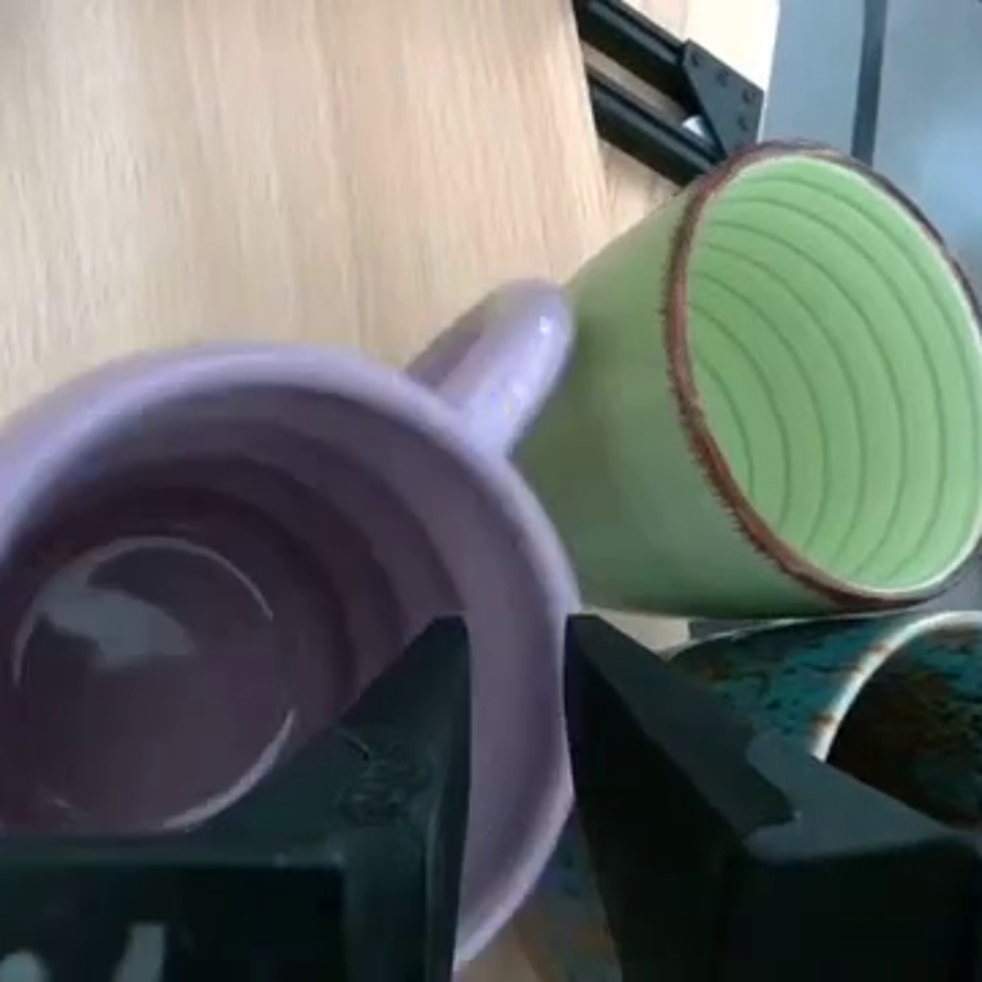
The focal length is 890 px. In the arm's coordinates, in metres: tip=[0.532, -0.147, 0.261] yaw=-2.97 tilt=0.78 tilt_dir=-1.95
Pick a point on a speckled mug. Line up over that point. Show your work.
Speckled mug: pixel (939, 724)
Where the gripper would land: (153, 715)
Error right in the image ≈ 0.113 m
Error up in the image ≈ -0.007 m
Image right, in the arm's axes = (cos(yaw), sin(yaw)) = (cos(-2.97), sin(-2.97)) = (-0.985, -0.171)
Image up, in the arm's axes = (-sin(yaw), cos(yaw)) = (0.171, -0.985)
Move = error right × image right + error up × image up = 0.113 × (-0.985, -0.171) + (-0.007) × (0.171, -0.985) = (-0.113, -0.012) m
New position = tip + move = (0.532, -0.147) + (-0.113, -0.012) = (0.419, -0.159) m
Length of the move = √((-0.113)² + (-0.012)²) = 0.114 m
Lined up before moving (within 0.02 m)? 0.114 ≥ 0.02, so no
